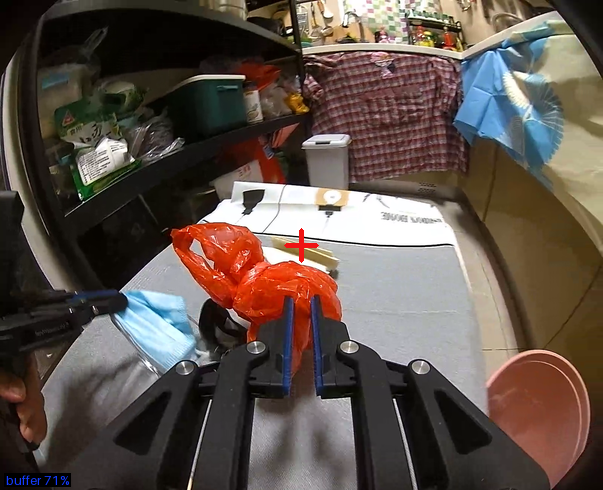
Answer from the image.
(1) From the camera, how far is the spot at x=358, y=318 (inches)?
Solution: 8.7 inches
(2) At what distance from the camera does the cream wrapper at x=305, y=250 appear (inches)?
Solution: 10.9 inches
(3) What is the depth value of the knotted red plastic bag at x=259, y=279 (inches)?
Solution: 5.9 inches
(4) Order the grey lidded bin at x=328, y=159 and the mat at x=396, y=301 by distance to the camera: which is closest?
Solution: the mat
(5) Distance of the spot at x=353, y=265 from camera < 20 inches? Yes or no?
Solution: yes
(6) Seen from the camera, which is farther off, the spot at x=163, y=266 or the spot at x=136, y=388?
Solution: the spot at x=163, y=266
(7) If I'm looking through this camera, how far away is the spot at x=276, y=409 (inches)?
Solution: 6.0 inches
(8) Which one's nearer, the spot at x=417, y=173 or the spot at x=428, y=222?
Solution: the spot at x=428, y=222
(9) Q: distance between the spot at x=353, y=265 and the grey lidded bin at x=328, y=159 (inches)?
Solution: 30.6 inches
